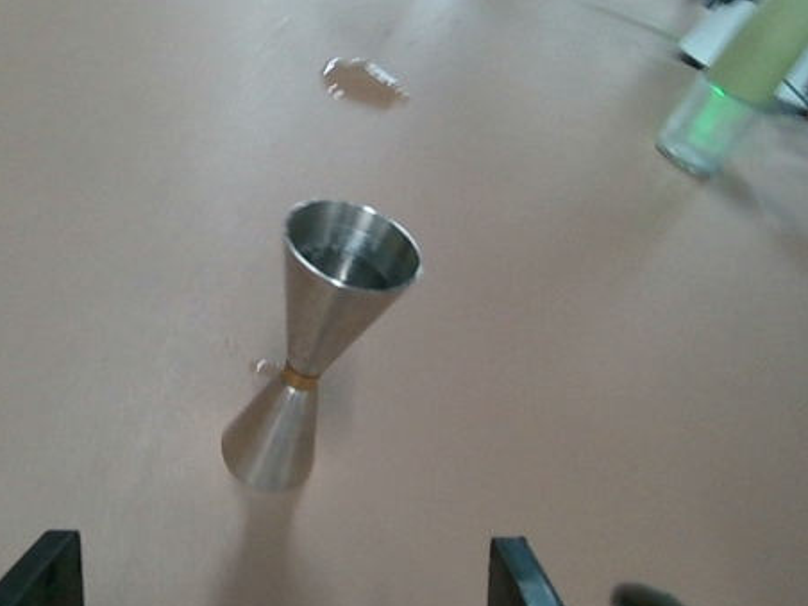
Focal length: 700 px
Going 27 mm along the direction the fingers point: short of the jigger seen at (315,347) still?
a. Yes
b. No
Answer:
a
